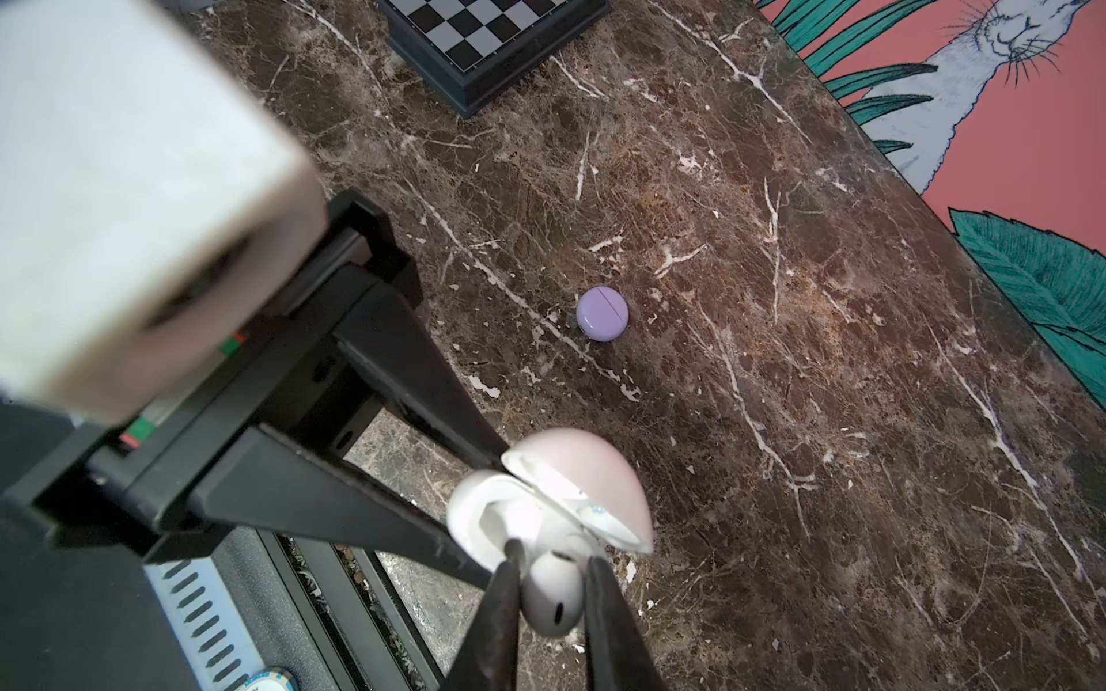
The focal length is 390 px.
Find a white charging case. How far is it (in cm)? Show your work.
Location: (570, 497)
Opposite edges: (449, 530), (639, 481)
Size in pixels = sqrt((639 - 449)^2 + (530 - 481)^2) = 196 px
Physical size: about 5.1 cm
Distance from the camera = focal length * physical size / size in pixels = 390 * 5.1 / 196 = 10.1 cm
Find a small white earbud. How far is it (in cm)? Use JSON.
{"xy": [555, 579], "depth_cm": 8.9}
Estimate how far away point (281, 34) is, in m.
0.405
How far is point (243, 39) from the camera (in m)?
0.397
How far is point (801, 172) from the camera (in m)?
0.465
